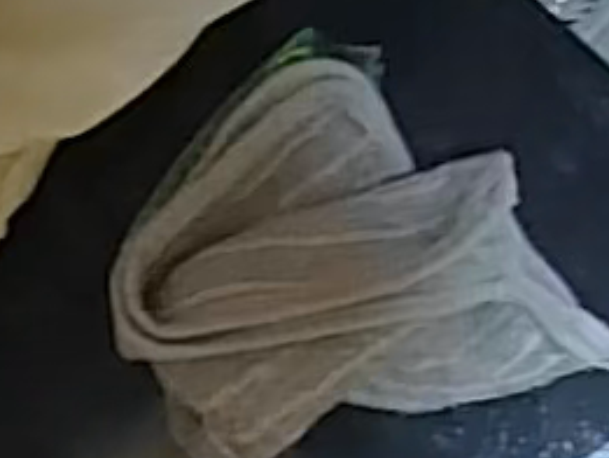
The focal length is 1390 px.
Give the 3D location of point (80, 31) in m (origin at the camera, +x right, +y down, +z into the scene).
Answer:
(-0.059, -0.052, 0.361)

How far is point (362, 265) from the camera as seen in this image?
0.385m

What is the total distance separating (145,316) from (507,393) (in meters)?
0.113

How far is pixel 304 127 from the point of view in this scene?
39.6cm

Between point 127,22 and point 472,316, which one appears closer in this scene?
point 127,22

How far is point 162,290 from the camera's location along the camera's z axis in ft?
1.251

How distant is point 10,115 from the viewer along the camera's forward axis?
1.233 ft

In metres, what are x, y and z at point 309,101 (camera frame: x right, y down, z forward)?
(0.001, -0.037, 0.397)

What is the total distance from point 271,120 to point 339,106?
2.1 centimetres

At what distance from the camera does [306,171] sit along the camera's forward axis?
1.301 feet

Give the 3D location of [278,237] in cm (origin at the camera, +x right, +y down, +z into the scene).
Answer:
(-0.7, 0.2, 38.9)

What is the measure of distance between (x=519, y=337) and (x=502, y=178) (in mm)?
47

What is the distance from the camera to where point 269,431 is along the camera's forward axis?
0.379 meters

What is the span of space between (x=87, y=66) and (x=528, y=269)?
0.144m

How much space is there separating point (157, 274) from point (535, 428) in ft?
0.420

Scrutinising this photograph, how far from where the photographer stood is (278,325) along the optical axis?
376 millimetres

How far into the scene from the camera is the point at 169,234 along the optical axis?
1.268ft

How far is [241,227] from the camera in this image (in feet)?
1.287
